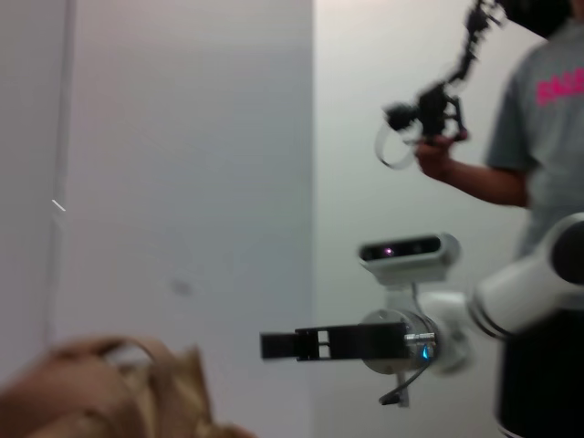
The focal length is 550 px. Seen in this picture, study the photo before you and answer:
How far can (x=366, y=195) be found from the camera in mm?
2074

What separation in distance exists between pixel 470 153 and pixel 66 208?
145.1 cm

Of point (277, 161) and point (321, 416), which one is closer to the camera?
point (277, 161)

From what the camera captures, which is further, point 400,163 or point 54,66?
point 400,163

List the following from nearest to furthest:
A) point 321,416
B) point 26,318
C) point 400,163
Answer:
1. point 26,318
2. point 321,416
3. point 400,163

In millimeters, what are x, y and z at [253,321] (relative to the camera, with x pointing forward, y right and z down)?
(856, -50, 155)

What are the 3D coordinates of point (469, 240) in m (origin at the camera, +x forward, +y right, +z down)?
(2.040, 0.670, 0.069)

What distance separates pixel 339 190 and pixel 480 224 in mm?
524

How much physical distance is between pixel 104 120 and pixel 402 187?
1371 mm

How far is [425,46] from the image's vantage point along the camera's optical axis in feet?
6.92

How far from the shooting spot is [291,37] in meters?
0.90

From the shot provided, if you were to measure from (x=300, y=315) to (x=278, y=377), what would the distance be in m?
0.10

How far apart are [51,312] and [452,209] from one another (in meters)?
1.54

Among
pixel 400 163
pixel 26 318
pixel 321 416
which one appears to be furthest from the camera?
pixel 400 163

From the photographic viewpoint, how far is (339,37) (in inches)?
83.93

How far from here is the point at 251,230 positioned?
0.87 meters

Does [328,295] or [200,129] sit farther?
[328,295]

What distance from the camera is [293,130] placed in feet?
2.89

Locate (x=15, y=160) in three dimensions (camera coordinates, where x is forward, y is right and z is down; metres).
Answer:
(0.788, -0.379, -0.086)

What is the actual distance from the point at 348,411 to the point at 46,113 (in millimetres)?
1350

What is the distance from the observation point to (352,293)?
2.05 meters

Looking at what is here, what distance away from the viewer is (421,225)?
2052 mm

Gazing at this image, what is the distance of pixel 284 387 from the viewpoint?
0.84 meters
